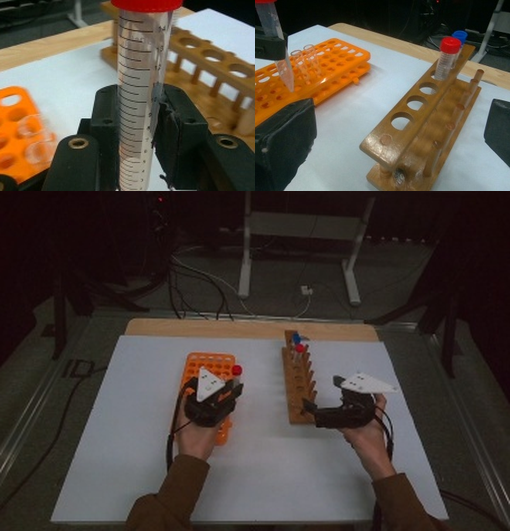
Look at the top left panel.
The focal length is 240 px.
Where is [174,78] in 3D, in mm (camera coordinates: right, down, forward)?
(60, -22, 322)

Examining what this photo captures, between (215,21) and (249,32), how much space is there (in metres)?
0.067

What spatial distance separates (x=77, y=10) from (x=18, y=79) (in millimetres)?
1587

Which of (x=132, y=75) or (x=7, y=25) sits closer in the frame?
(x=132, y=75)

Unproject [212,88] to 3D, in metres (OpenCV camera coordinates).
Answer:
(0.101, -0.008, 0.298)

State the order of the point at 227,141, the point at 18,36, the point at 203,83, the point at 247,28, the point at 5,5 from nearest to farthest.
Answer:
the point at 227,141 < the point at 203,83 < the point at 247,28 < the point at 18,36 < the point at 5,5

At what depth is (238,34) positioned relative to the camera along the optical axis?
466mm

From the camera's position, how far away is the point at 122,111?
80 mm

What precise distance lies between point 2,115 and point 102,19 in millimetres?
1865

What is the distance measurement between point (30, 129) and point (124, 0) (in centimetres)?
16.9

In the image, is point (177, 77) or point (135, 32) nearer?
point (135, 32)

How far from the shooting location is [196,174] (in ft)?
0.224

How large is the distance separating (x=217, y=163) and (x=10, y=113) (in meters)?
0.200

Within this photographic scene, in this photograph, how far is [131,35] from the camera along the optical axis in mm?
67

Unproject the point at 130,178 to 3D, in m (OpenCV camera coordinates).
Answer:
(0.001, 0.035, 0.102)

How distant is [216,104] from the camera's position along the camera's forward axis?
0.291 meters

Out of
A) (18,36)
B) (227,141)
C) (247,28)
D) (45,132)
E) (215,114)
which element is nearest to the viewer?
(227,141)

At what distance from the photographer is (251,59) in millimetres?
399

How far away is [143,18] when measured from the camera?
6.4 centimetres

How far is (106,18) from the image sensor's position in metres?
1.976

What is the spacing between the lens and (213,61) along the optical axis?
0.752 ft

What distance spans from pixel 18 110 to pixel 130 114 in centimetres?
17.0

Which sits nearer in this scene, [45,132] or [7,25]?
[45,132]
